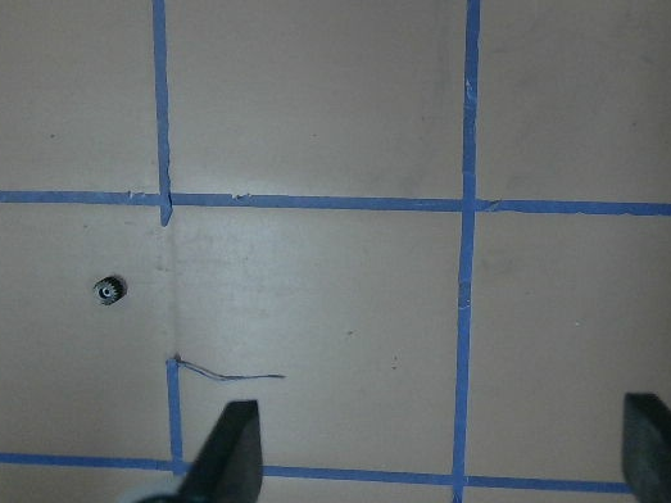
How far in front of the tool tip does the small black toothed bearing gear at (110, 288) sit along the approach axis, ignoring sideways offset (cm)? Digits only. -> 33.1
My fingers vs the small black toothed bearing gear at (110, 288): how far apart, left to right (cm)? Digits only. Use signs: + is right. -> -24.8
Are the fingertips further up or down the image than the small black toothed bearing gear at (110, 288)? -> down
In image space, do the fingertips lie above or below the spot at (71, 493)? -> above
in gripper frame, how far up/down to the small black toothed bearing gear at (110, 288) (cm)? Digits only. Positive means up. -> -5.7
